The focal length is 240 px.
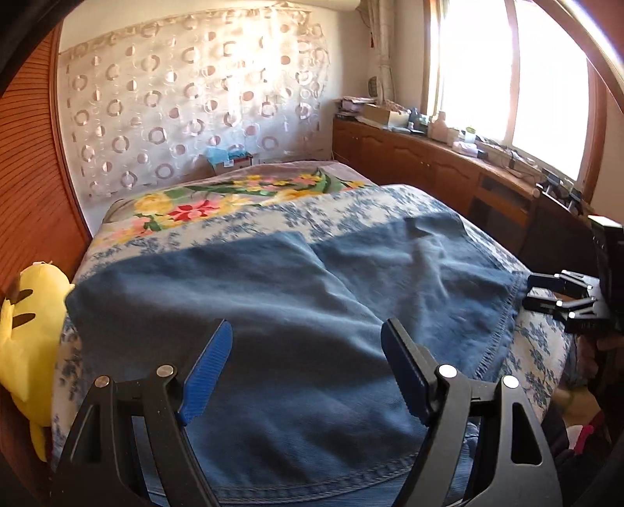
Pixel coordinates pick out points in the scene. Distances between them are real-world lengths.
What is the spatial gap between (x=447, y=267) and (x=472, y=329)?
9.1cm

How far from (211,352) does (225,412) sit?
6.9 centimetres

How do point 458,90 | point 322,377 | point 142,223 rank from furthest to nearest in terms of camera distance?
point 458,90
point 142,223
point 322,377

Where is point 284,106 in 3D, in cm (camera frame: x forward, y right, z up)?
(177.3, -18.7, 134.8)

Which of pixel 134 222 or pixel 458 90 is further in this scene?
pixel 458 90

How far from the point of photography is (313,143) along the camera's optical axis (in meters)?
2.098

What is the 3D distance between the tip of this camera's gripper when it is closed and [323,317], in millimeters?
49

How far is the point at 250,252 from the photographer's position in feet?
0.689

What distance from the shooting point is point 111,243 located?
0.718 meters

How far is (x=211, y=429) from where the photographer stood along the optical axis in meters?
0.114

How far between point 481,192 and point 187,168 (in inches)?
84.19

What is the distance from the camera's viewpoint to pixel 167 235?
0.325 meters

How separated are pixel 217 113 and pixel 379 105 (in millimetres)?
1370

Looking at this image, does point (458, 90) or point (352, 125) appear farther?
point (352, 125)

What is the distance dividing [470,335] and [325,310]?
0.161 metres

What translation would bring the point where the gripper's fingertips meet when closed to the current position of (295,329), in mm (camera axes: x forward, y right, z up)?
(39, -7, -13)

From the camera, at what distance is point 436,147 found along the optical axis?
4.077 ft

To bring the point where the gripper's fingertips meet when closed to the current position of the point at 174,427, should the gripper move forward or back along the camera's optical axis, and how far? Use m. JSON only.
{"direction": "back", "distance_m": 0.085}

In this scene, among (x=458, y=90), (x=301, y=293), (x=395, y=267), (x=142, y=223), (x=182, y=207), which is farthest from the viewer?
(x=458, y=90)

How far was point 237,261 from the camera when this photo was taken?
0.202m

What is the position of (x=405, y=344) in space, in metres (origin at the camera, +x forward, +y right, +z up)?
(0.085, 0.039, -0.032)

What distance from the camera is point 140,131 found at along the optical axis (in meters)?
1.352

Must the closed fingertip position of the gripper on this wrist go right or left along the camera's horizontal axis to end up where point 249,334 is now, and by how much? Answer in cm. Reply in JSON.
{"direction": "left", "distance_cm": 4.0}

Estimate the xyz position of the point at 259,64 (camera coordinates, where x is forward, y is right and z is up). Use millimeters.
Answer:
(1452, -383, 1620)

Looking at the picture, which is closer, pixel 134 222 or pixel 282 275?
pixel 282 275

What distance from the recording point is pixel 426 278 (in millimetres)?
247

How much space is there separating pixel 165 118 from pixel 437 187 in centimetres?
205.2
